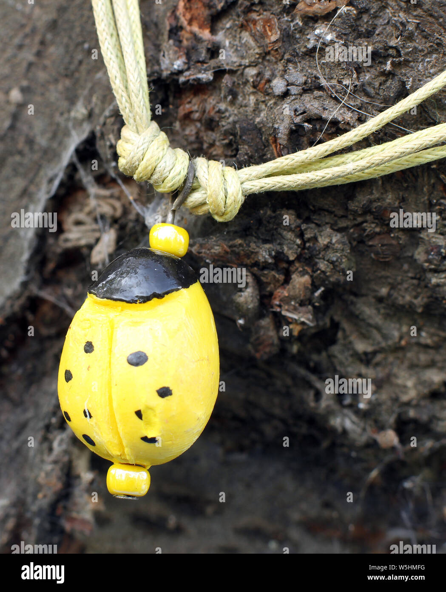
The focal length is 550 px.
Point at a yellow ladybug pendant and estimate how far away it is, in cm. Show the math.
Pixel: (140, 361)
Edges: (121, 496), (164, 224)
Apparent size = sqrt((164 - 121)**2 + (496 - 224)**2) = 275 px
Real size ~ 2.6 cm
Depth = focal length * real size / apparent size = 550 * 2.6 / 275 = 5.2 cm
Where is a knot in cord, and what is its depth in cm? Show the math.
Pixel: (174, 172)
Edges: (120, 140), (240, 204)
Apparent size = sqrt((240 - 120)**2 + (204 - 140)**2) = 136 px
Real size ~ 1.3 cm
Depth = focal length * real size / apparent size = 550 * 1.3 / 136 = 5.3 cm
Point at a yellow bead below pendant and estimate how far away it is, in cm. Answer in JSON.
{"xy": [127, 481], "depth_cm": 5.2}
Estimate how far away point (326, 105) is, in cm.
5.4
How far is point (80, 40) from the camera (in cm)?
6.9
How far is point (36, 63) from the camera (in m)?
0.07
